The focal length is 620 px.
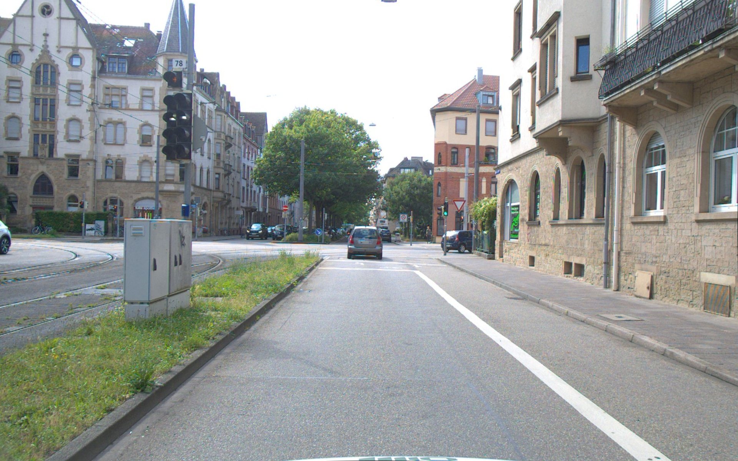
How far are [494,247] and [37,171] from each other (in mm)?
50959

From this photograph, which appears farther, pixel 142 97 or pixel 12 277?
pixel 142 97

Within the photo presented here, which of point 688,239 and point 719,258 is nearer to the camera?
point 719,258

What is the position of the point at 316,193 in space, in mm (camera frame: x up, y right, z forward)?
(3447, -6246, 66750)

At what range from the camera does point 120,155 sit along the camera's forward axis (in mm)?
64050

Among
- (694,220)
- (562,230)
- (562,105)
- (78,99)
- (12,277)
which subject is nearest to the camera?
(694,220)

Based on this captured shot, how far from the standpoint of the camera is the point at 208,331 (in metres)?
7.95

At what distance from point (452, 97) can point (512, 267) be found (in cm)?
4840

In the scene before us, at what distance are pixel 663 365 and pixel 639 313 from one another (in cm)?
469

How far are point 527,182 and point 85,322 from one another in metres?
20.1

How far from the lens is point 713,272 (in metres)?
11.8

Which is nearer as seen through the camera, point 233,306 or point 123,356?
point 123,356

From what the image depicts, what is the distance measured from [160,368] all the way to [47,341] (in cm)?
265

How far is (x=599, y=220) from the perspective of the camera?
17.6m

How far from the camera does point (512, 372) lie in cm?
683

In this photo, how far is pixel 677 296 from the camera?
1322cm

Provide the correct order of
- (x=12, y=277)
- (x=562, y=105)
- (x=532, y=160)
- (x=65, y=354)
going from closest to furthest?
(x=65, y=354) → (x=12, y=277) → (x=562, y=105) → (x=532, y=160)

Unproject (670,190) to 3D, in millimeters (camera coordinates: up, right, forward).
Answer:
(764, 6518, 13668)

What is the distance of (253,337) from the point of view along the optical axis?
881 centimetres

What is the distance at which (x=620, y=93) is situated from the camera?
1449cm

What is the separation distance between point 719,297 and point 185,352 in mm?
9862

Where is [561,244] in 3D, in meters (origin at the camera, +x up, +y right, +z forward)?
(-0.56, 6.31, 21.03)

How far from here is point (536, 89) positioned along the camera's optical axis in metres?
20.9
